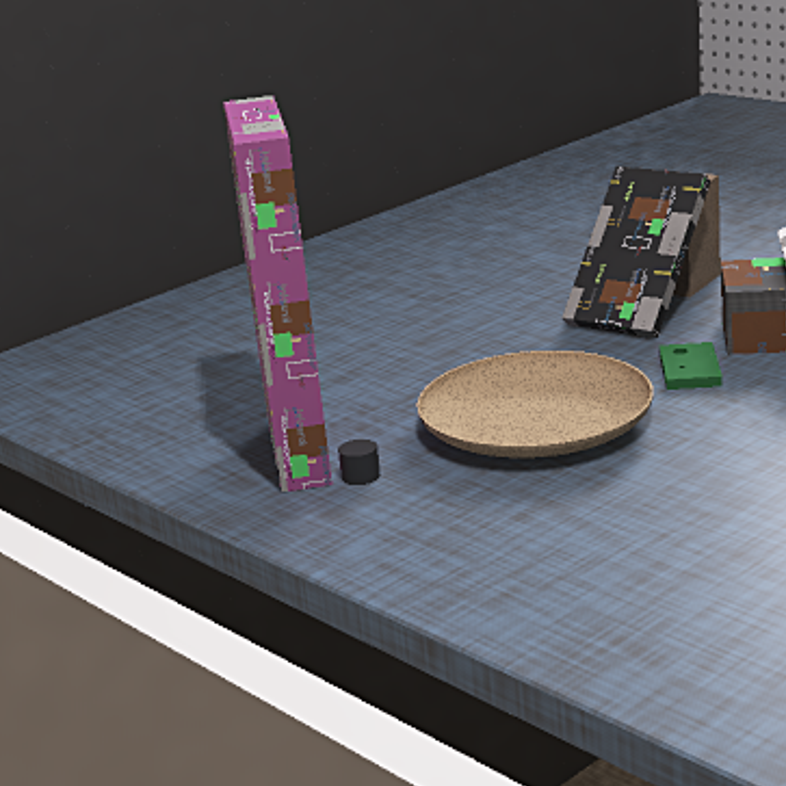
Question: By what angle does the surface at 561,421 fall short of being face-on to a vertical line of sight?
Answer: Approximately 0°.

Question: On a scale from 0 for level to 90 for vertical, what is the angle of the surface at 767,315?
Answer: Approximately 90°.

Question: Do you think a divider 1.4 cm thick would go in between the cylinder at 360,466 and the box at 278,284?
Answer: No.

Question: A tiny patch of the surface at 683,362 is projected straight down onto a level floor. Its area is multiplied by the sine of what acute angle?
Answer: Approximately 89°.

